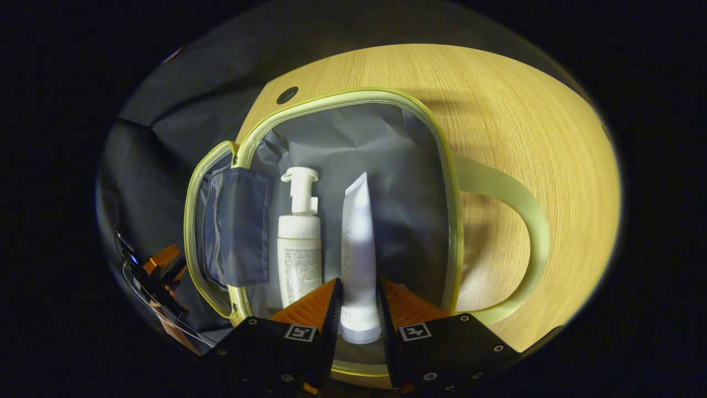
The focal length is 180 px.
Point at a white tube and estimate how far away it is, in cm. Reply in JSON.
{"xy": [359, 307], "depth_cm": 11.0}
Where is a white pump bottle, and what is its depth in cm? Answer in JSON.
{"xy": [298, 225], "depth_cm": 16.4}
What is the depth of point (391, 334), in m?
0.064
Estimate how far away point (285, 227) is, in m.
0.163
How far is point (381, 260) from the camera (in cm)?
16.3
